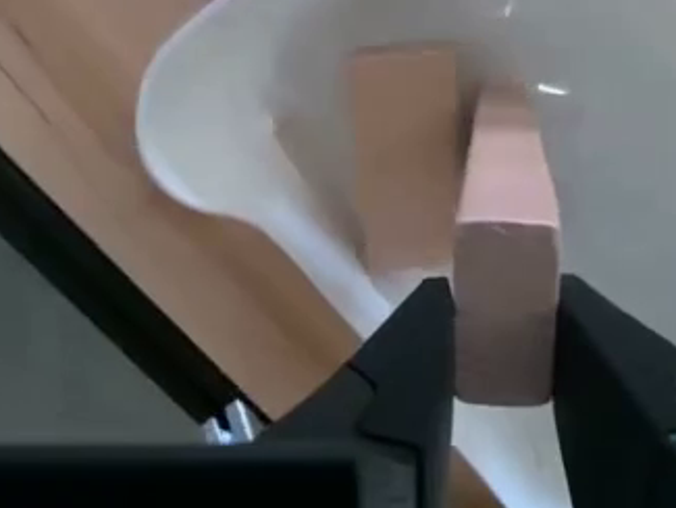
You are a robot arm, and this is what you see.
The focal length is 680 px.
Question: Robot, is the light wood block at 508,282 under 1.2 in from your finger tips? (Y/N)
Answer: Y

